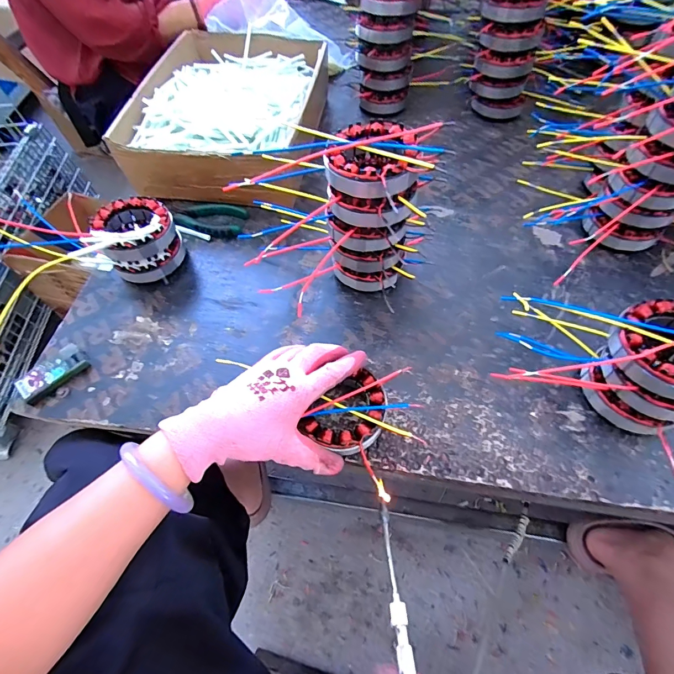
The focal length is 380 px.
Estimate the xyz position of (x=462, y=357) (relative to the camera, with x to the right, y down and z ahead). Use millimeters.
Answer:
(134, 22, 409)

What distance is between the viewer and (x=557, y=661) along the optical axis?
693 millimetres

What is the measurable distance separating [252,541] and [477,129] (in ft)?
3.004

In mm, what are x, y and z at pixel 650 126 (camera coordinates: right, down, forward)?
(318, -213, 389)

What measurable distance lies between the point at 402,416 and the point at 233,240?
1.044 ft

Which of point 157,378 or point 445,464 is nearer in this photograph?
point 445,464

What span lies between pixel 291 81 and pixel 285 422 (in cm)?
54.5

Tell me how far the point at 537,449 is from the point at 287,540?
25.59 inches

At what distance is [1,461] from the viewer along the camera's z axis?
0.953m

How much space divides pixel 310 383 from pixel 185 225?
0.997 ft

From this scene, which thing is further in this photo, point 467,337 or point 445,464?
point 467,337

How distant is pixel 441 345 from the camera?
1.372 feet

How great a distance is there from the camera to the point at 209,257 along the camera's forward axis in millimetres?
491

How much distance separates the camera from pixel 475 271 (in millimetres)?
478

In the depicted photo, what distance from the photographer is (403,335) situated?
1.415ft

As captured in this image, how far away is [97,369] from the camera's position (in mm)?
417

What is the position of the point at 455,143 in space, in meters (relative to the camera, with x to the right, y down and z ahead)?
(0.193, -0.315, 0.624)

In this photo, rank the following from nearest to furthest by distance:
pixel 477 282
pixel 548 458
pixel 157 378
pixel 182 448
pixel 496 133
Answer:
pixel 182 448
pixel 548 458
pixel 157 378
pixel 477 282
pixel 496 133

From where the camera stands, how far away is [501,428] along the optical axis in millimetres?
370

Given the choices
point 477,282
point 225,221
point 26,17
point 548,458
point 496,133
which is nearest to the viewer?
point 548,458

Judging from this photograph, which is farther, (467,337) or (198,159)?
(198,159)

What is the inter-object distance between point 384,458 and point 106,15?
3.171 feet

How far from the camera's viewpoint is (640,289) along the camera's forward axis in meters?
0.449
